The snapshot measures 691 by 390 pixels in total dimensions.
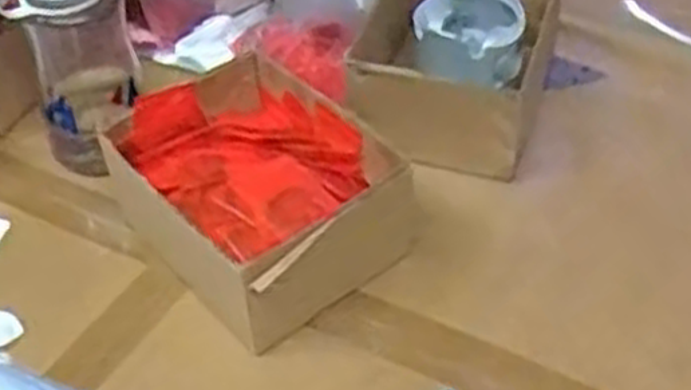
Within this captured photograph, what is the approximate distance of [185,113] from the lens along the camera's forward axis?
2.457 ft

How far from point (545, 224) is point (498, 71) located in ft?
0.439

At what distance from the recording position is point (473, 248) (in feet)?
2.547

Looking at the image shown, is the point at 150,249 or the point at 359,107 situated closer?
the point at 150,249

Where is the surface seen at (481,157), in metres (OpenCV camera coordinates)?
(0.109, -0.030, 0.804)

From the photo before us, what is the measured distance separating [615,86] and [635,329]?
24.2 cm

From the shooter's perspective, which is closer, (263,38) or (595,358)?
(595,358)

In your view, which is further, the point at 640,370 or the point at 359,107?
the point at 359,107

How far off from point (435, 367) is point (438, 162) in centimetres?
19.7

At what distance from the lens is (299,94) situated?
2.599ft

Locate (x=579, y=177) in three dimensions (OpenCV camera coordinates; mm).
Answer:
(191, -14, 819)

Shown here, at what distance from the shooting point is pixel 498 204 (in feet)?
2.646

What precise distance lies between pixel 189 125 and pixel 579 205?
0.313 meters

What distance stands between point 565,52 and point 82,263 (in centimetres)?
45.4

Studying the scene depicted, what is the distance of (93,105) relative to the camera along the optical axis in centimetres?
87.7

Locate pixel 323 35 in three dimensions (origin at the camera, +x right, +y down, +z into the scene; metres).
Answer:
(-0.019, -0.135, 0.853)

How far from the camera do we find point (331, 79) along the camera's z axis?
88.1 cm

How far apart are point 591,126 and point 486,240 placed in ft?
0.494

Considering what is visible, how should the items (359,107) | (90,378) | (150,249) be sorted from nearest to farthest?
(90,378)
(150,249)
(359,107)

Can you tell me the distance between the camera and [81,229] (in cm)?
80.1

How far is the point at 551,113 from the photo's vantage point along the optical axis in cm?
86.4

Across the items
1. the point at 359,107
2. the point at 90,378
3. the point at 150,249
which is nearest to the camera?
the point at 90,378

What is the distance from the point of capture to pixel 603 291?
29.76 inches
